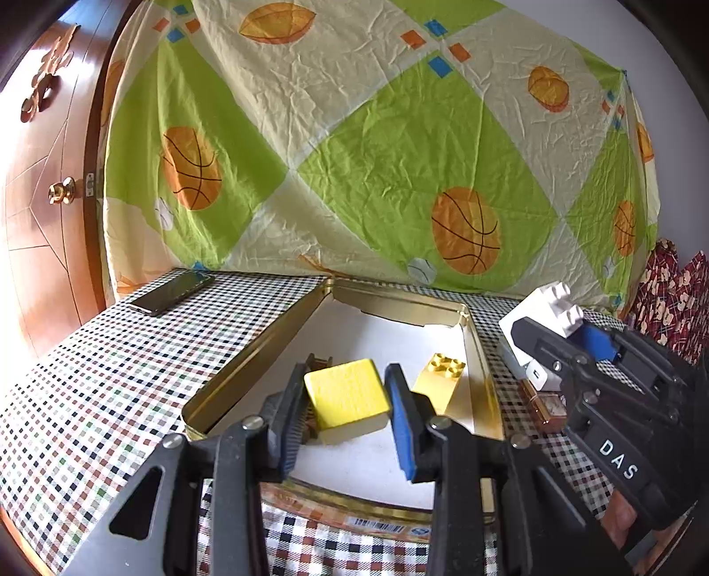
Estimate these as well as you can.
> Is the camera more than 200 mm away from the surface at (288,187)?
Yes
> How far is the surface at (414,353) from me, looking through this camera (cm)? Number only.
30.4
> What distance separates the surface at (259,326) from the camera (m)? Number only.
0.331
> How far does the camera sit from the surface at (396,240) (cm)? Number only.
46.6
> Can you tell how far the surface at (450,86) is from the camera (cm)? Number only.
33.7
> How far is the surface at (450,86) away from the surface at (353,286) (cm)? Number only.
40.1
